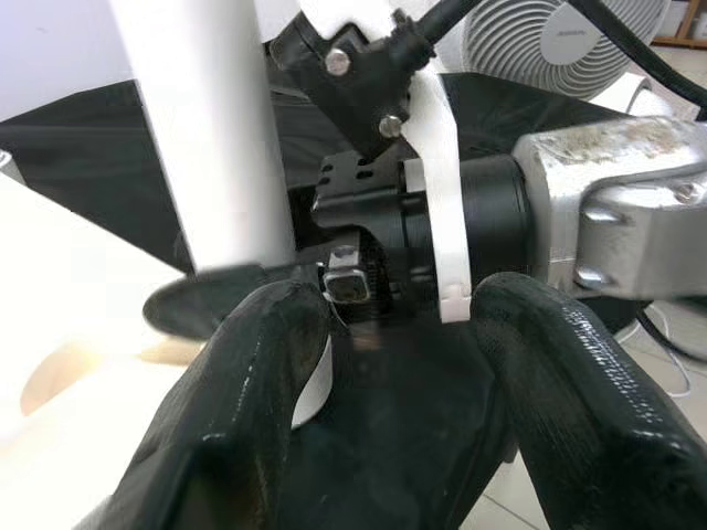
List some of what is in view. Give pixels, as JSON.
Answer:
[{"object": "white fan", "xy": [552, 45]}]

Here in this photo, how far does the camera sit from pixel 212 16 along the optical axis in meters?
0.114

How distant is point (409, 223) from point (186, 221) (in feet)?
0.230

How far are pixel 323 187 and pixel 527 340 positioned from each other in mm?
87

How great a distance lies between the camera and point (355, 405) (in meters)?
0.194

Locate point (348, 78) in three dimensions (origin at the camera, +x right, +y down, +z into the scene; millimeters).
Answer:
(-2, -48, 115)

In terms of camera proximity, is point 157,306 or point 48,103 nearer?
point 157,306

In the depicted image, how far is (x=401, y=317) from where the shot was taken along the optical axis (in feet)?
0.498

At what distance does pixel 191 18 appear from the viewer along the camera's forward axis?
11.3 centimetres

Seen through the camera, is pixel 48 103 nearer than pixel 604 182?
No

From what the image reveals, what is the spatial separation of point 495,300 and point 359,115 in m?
0.063

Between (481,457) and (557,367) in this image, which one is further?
(481,457)

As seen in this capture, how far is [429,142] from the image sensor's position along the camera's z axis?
0.127 m

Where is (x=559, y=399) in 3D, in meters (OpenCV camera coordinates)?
(0.030, 0.020, 0.067)

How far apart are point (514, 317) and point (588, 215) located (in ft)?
0.192

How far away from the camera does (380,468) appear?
6.85 inches

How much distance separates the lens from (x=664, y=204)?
112 millimetres

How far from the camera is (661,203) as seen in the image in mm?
112
